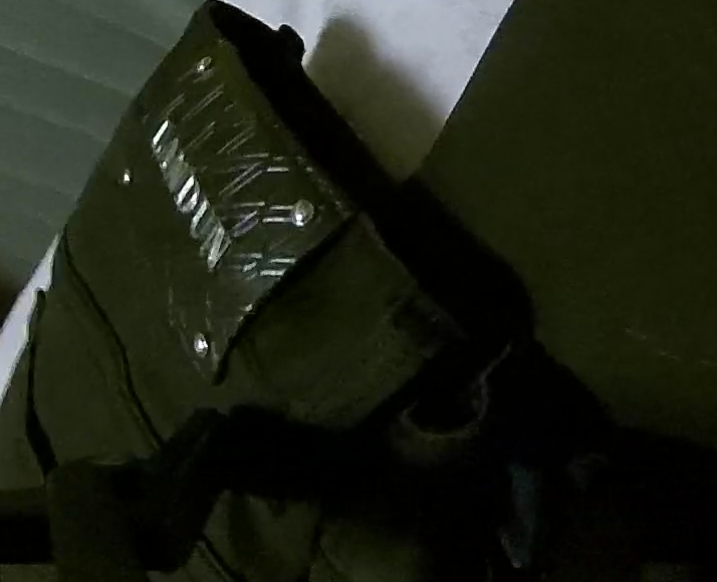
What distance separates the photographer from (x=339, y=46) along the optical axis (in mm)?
268

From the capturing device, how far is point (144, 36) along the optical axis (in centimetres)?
116.3

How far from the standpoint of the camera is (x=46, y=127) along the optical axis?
1.32 metres

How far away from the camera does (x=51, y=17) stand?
1105mm

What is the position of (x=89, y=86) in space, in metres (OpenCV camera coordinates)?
(-0.481, -0.362, 1.246)

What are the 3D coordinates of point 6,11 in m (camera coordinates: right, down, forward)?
(-0.584, -0.457, 1.082)

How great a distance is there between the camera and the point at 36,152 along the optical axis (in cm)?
137.7

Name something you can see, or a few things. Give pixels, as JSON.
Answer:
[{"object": "waistband", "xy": [227, 201]}]

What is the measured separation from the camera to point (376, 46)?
9.66 inches

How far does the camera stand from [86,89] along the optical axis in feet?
4.11

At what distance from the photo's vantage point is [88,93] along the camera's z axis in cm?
126.3
